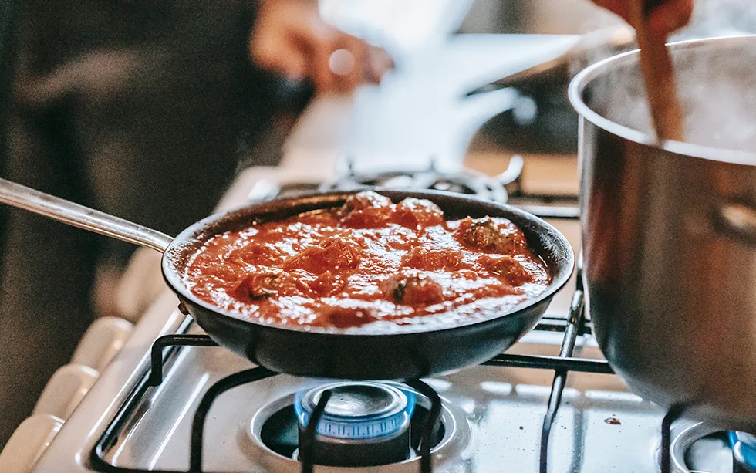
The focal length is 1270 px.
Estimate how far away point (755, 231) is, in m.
0.629
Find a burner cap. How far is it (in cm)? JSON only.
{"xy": [357, 410], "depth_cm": 76.4}
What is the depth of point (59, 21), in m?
1.043
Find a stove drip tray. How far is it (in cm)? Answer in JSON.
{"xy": [352, 425], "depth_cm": 75.0}
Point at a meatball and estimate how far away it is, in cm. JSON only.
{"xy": [327, 256], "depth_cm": 81.1}
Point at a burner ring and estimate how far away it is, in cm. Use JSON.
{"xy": [289, 464], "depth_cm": 74.5}
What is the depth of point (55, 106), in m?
1.033
